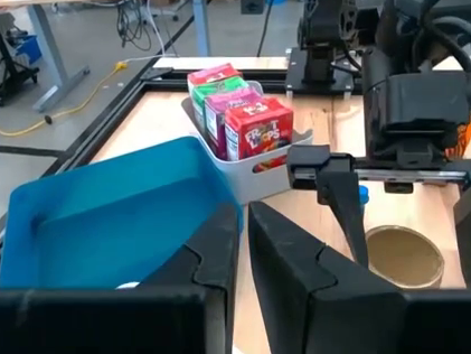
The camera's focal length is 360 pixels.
width (the red cereal box at (x=257, y=121))	3.3 inches.
